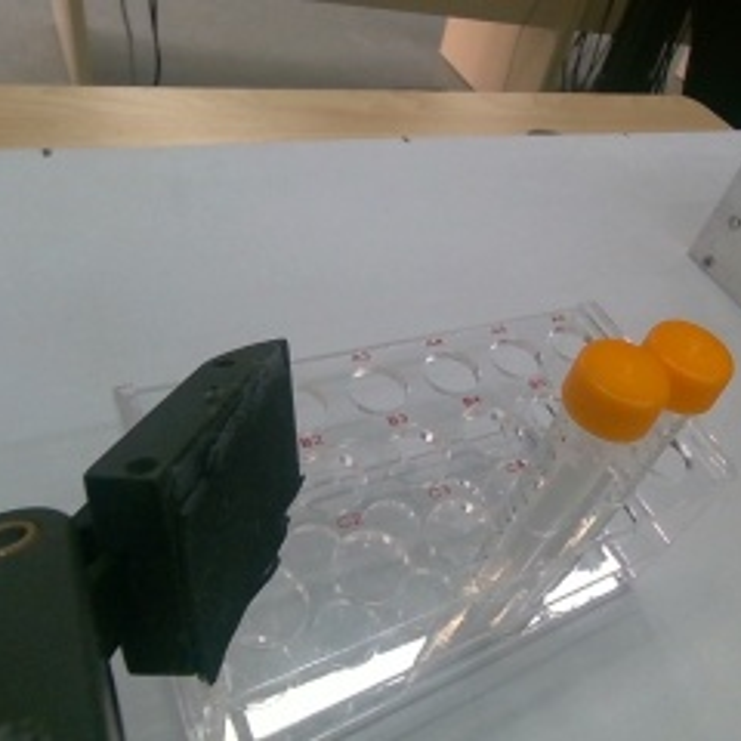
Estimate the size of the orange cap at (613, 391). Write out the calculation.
Actual size ≈ 2.1 cm
Endpoints: (593, 433), (636, 347)
Size in the image = √((636 − 593)² + (433 − 347)²) = 96 px
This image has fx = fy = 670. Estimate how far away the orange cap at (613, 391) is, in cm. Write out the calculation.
Depth = focal length × actual size / size in the image = 670 × 2.1 / 96 = 14.7 cm
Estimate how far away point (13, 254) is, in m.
0.27
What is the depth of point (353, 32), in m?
2.25
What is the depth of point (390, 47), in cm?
224.8
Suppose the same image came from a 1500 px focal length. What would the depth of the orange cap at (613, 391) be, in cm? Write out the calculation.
Depth = focal length × actual size / size in the image = 1500 × 2.1 / 96 = 32.8 cm
